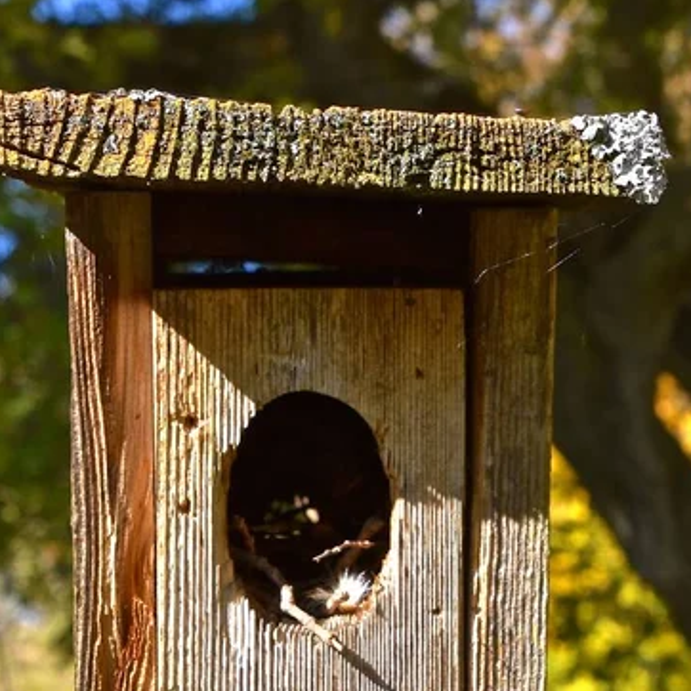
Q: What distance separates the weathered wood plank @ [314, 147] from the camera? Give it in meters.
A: About 0.423m.
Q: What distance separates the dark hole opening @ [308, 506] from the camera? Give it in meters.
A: About 0.578m.
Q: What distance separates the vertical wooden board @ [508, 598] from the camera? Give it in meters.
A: About 0.476m.
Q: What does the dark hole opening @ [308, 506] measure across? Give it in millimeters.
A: About 50mm.
